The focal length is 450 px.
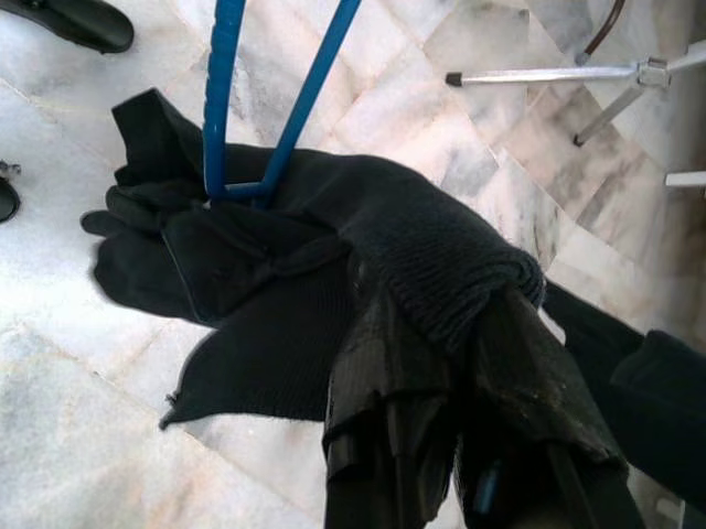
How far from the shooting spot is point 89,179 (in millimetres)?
667

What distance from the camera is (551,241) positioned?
1123mm

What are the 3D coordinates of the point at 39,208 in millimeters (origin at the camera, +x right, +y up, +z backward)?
(-460, 74, -643)

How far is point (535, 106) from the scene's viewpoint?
1.054 m

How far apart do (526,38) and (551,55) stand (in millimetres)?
88

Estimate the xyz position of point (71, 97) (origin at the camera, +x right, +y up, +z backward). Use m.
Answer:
(-0.414, 0.236, -0.645)

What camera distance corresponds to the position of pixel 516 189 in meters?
1.052

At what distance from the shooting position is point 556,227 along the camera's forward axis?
112.9cm

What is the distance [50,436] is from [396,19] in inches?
37.14

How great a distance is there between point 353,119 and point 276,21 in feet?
0.698

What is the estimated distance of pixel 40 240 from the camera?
64.8 centimetres

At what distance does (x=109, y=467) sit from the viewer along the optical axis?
0.726 m

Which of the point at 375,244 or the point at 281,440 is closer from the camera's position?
the point at 375,244

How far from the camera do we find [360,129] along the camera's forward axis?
85.3cm

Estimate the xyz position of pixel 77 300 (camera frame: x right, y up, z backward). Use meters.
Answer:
(-0.427, -0.062, -0.680)

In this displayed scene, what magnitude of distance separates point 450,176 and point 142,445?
30.62 inches

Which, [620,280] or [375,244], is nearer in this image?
[375,244]

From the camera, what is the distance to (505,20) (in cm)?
98.5

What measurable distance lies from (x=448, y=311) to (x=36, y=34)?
2.583 feet

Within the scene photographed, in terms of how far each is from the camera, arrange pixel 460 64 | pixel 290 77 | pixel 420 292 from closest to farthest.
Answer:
pixel 420 292
pixel 290 77
pixel 460 64

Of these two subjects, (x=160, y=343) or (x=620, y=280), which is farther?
(x=620, y=280)

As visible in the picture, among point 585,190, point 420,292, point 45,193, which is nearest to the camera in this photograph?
point 420,292

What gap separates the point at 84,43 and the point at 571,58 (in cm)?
104.8
